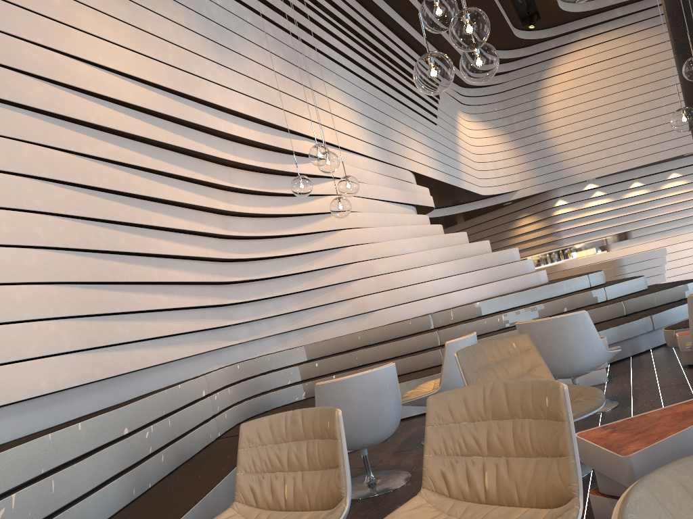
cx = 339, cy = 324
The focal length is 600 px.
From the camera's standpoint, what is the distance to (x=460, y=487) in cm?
213

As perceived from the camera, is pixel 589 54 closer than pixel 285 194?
No

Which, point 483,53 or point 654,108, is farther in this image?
point 654,108

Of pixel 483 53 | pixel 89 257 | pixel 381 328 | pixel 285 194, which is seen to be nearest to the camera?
pixel 483 53

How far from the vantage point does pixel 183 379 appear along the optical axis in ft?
15.0

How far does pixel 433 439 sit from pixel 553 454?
0.44m

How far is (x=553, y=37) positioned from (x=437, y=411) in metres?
12.9

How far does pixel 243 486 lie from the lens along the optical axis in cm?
258

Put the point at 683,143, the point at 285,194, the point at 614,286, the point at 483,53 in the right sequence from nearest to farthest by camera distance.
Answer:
the point at 483,53, the point at 285,194, the point at 614,286, the point at 683,143

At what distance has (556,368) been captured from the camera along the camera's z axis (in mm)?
4354

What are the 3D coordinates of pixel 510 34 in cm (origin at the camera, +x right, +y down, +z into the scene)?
(340, -577, 1186)

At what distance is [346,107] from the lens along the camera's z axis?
6778 mm

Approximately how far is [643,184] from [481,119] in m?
3.90

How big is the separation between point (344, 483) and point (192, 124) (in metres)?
3.07

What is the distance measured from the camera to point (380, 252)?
21.4 ft

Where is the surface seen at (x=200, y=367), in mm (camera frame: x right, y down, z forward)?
(-1144, 363, 4915)

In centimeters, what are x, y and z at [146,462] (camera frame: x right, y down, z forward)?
(-116, 83, 357)

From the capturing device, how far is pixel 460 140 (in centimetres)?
1179

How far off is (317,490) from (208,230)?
276 cm

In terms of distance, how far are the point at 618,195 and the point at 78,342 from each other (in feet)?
42.8

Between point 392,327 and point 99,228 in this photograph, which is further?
point 392,327

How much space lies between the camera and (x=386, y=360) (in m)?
6.22

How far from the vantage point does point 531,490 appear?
1.96 meters
